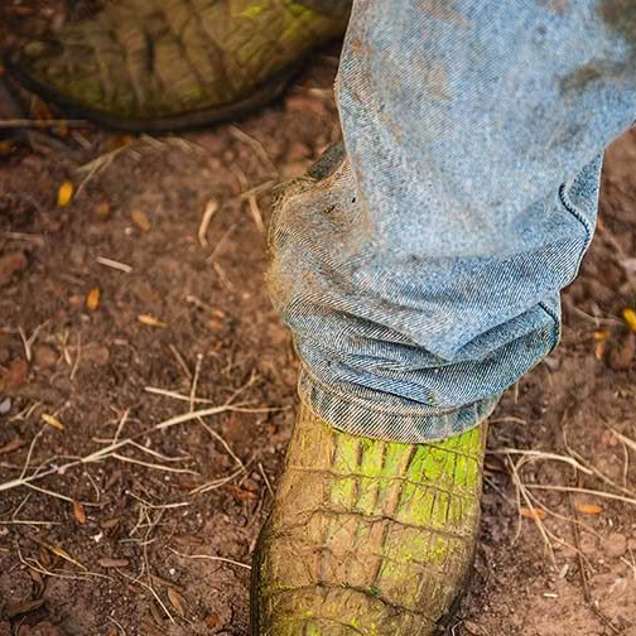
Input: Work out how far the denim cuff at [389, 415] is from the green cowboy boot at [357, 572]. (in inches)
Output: 3.1
